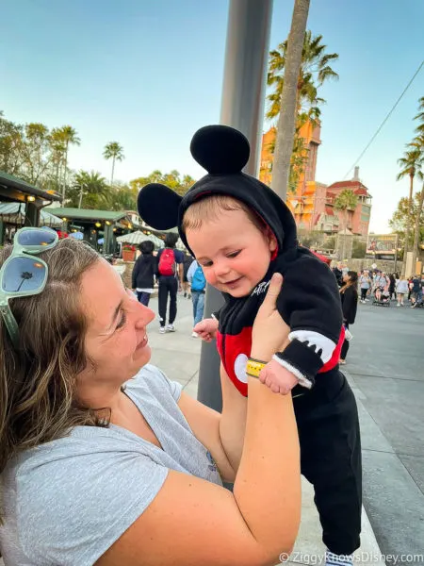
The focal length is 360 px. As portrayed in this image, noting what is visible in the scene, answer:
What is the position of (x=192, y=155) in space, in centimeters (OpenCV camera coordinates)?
(-7, -48, 138)

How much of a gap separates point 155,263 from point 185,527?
749cm

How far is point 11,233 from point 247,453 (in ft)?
89.3

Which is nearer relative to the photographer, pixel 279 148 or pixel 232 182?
pixel 232 182

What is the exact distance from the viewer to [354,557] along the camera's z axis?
6.33 ft

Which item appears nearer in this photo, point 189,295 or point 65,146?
point 189,295

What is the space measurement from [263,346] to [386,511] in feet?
7.73

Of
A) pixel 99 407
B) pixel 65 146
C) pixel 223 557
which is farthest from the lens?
pixel 65 146

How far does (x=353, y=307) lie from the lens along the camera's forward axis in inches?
290

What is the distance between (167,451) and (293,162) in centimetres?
2185

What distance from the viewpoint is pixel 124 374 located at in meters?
1.13

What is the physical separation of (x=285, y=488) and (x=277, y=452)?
0.08 meters

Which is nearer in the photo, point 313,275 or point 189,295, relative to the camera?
point 313,275

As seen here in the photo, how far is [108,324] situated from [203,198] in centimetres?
64

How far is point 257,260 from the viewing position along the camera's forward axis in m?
1.37

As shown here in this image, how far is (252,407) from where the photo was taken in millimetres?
1018

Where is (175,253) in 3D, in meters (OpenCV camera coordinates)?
(-0.86, -0.70, 8.62)

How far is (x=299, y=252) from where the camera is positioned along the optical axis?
56.7 inches

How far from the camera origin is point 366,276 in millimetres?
20797

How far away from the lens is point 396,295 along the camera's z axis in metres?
25.3

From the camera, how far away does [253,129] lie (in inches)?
89.1

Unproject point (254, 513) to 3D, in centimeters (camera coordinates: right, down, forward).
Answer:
(10, 56, 89)

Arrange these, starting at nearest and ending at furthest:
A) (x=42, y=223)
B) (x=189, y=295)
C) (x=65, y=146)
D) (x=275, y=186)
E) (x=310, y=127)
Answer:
(x=275, y=186) < (x=189, y=295) < (x=310, y=127) < (x=42, y=223) < (x=65, y=146)
